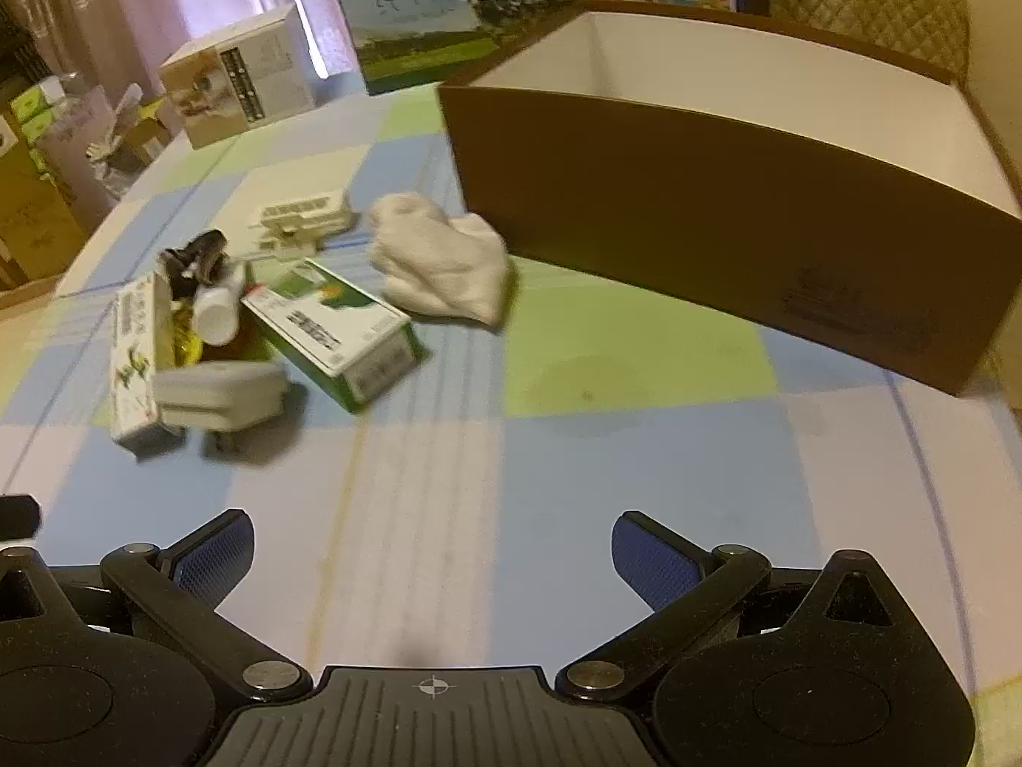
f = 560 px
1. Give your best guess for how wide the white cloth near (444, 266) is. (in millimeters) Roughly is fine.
83 millimeters
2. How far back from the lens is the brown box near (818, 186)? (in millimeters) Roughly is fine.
195 millimeters
